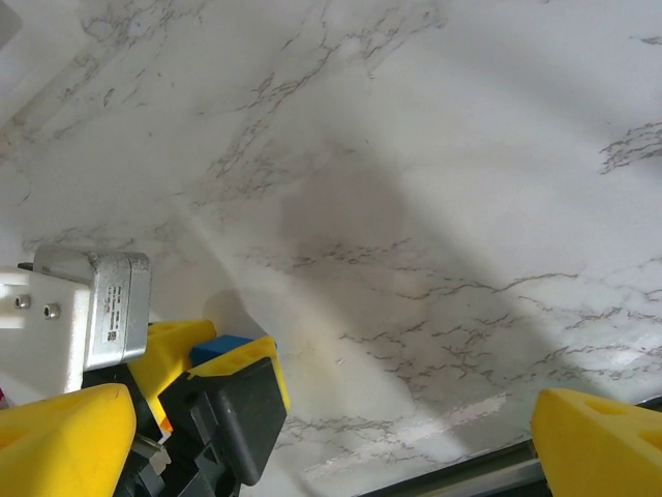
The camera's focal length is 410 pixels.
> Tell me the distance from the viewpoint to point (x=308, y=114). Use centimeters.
It's roughly 23.4 centimeters from the lens.
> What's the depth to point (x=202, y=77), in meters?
Depth: 0.261 meters.
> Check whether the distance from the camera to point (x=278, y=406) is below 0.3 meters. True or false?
true
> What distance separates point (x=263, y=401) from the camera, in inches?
Depth: 7.3 inches.
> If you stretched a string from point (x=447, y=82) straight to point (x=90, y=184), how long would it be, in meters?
It's about 0.260 meters.
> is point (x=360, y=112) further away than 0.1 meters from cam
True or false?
true
